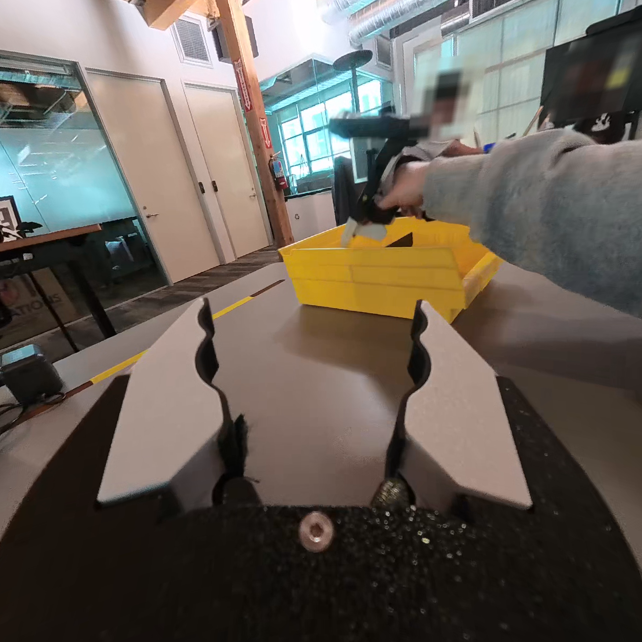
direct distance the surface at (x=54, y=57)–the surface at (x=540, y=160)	451cm
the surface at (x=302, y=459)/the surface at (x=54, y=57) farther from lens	The surface at (x=54, y=57)
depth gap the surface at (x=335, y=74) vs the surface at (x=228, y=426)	471cm
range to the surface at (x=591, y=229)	25cm
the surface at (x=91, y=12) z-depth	307cm
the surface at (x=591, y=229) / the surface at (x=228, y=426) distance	32cm
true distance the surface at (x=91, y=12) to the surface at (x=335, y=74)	320cm
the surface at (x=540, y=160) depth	28cm
